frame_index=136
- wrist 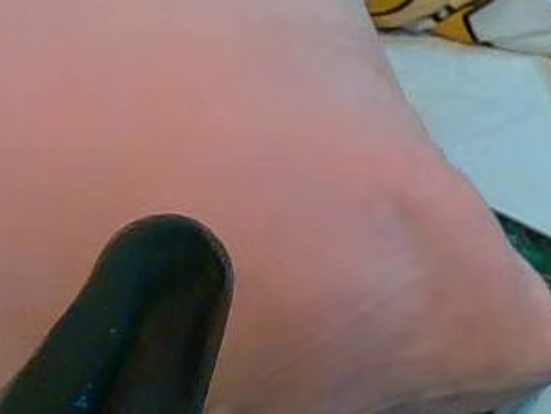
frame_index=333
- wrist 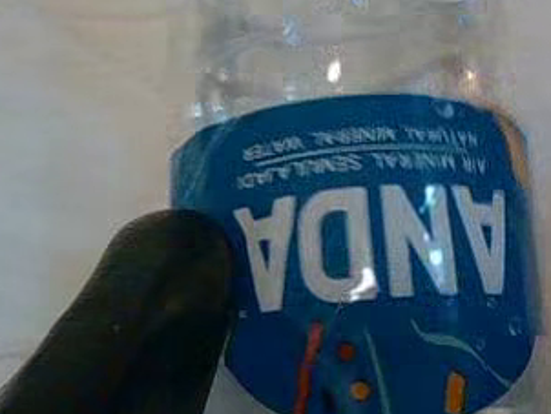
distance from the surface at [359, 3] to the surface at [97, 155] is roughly 6.2cm
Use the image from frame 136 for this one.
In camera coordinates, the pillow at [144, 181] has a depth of 21.7cm.
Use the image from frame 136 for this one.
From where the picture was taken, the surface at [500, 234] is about 22.0cm away.
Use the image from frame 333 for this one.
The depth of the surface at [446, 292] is 9.3cm.
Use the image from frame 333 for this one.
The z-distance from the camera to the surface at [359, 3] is 11.6cm.
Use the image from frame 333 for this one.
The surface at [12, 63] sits 16.2cm from the camera.
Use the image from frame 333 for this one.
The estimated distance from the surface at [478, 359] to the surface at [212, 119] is 5.2cm.
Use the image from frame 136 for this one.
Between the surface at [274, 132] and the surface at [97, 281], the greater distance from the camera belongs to the surface at [274, 132].
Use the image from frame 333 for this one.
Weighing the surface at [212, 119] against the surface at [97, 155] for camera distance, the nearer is the surface at [212, 119].
